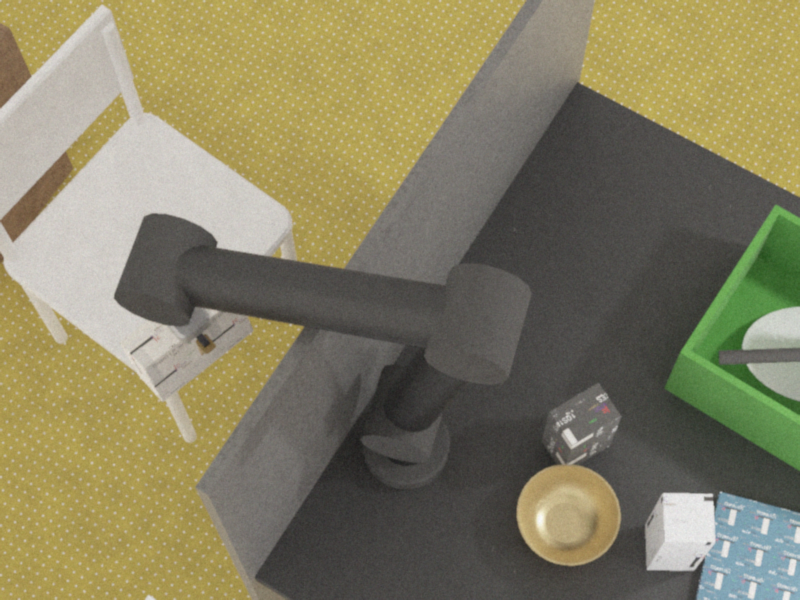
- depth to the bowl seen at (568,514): 2.5 m
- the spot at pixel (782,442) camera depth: 2.5 m
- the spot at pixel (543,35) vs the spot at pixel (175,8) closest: The spot at pixel (543,35)
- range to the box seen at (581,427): 2.4 m
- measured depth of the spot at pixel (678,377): 2.5 m
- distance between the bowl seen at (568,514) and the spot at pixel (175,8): 1.9 m
